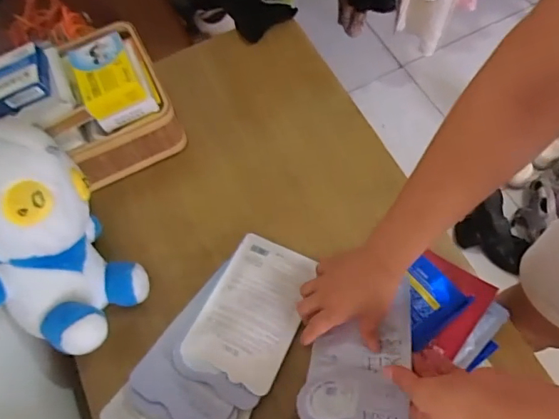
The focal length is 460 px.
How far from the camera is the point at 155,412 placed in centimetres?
51.9

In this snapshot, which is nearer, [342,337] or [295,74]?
[342,337]

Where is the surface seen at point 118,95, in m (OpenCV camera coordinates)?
(-0.203, -0.144, 0.578)

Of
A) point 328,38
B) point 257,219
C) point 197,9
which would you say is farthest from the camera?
point 197,9

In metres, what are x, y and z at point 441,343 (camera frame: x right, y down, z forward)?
(0.191, 0.158, 0.541)

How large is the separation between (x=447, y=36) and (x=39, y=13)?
113.6 cm

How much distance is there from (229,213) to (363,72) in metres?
0.93

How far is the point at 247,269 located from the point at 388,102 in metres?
0.98

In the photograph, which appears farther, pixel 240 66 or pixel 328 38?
pixel 328 38

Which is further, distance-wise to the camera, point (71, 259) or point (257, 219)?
point (257, 219)

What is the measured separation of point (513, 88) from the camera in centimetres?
32.4

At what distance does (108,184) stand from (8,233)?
0.644 ft

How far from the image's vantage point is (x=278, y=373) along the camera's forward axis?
54.4cm

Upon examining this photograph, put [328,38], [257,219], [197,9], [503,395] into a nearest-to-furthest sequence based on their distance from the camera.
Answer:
1. [503,395]
2. [257,219]
3. [328,38]
4. [197,9]

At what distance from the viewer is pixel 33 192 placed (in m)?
0.48

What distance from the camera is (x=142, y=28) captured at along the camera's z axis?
1.20 meters

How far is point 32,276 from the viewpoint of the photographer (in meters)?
0.50

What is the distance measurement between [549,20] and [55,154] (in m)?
0.47

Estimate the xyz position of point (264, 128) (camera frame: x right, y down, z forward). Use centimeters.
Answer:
(-2.3, -13.0, 73.4)

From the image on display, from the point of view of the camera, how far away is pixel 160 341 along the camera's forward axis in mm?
563

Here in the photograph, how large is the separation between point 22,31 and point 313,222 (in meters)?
0.64

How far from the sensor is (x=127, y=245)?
64.0cm

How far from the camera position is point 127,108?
602mm
